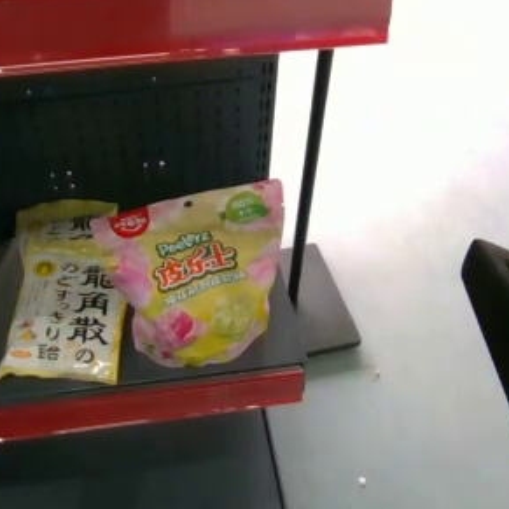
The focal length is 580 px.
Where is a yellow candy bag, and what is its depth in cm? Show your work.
Position in the image: (191, 247)
Edges: (125, 296), (277, 263)
Apparent size = √((277 − 125)² + (296 − 263)²) = 156 px
Actual size ≈ 15.2 cm
Distance = focal length × actual size ÷ apparent size = 580 × 15.2 ÷ 156 = 56.5 cm
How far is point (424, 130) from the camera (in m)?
1.622
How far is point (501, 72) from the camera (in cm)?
175.0
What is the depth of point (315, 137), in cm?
96.2
